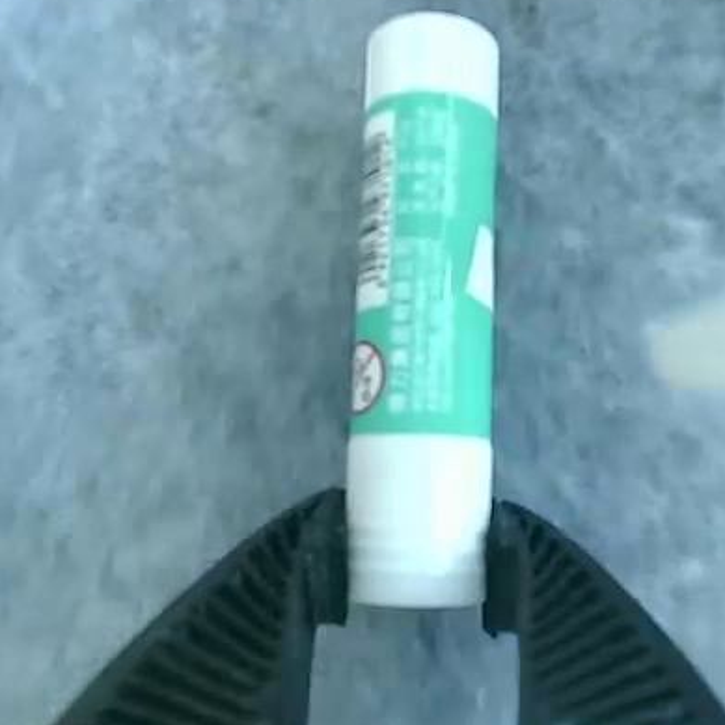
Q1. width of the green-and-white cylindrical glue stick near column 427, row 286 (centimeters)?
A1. 1.9 centimeters

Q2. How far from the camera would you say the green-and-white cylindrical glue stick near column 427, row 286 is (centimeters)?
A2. 11.3 centimeters

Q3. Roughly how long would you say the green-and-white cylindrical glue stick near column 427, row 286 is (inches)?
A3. 3.2 inches

